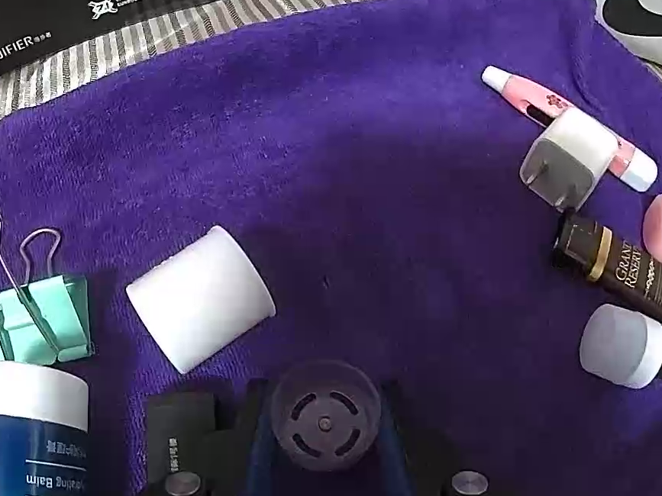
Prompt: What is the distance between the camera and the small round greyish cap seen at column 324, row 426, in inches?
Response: 4.5 in or so.

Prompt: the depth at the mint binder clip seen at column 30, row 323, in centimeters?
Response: About 11.9 cm.

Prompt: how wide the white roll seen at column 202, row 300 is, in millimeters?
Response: Best guess: 31 mm.

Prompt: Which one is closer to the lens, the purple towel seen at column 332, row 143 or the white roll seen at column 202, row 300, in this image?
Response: The white roll is nearer the lens.

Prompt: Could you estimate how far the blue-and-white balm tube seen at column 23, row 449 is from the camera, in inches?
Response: Looks like 3.4 in.

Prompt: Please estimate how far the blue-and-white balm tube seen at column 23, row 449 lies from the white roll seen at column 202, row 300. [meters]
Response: Best guess: 0.059 m.

